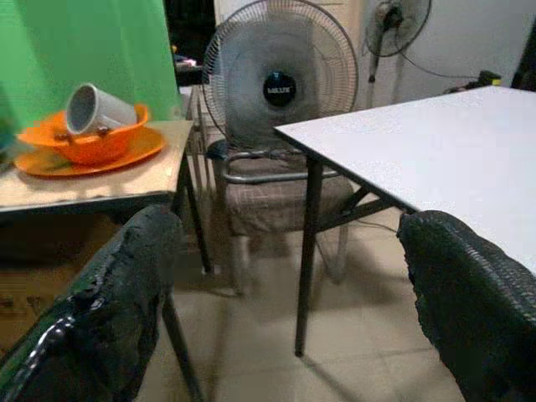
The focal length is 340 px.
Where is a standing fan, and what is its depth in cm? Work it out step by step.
Position in the image: (280, 79)
Opposite edges: (207, 107), (345, 32)
Size in the image = sqrt((345 - 207)^2 + (107 - 32)^2) = 157 px
True size ≈ 42.8 cm
Depth = focal length * true size / size in the image = 340 * 42.8 / 157 = 92.7 cm
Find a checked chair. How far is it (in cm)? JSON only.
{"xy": [285, 197], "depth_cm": 92.5}
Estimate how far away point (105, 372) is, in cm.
6.2
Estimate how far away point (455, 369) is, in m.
0.076
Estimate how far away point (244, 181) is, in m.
0.988
